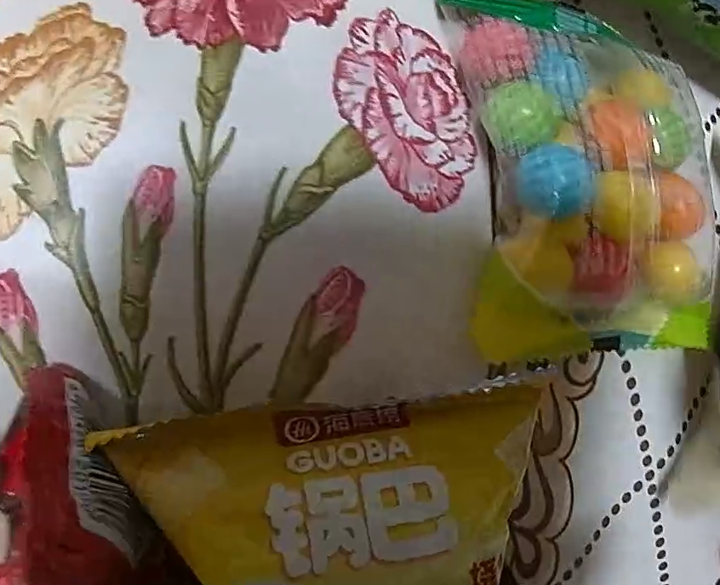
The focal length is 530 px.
Which is closer to the camera if you compare the surface at (x=294, y=582) and the surface at (x=241, y=128)? Answer: The surface at (x=294, y=582) sits closer.
What distance is the surface at (x=212, y=222) from the camera at, in centimetres? Answer: Looks like 11 centimetres.
the depth at the surface at (x=302, y=118), in centimetres? Answer: It's roughly 12 centimetres from the lens.
does the camera sit more than 22 centimetres from the surface at (x=132, y=5)
Yes or no? Answer: no
Distance of the surface at (x=274, y=112) from the lens, in centimetres? Answer: It's roughly 11 centimetres from the lens.
